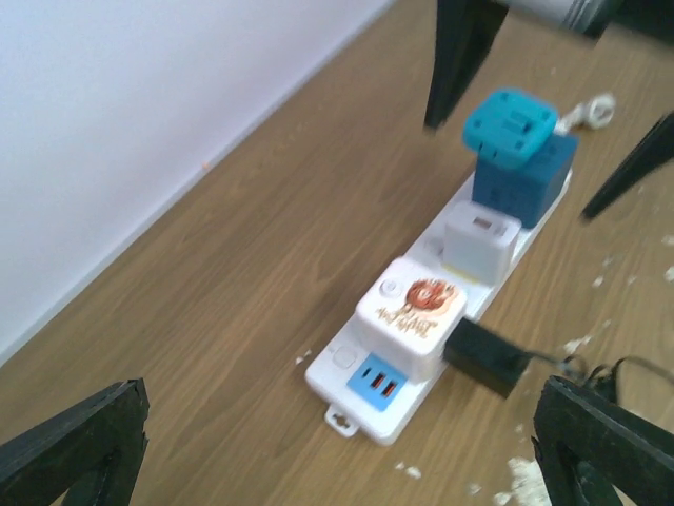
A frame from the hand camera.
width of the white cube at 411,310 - 58 mm.
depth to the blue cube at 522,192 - 325 mm.
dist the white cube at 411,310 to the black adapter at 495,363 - 61 mm.
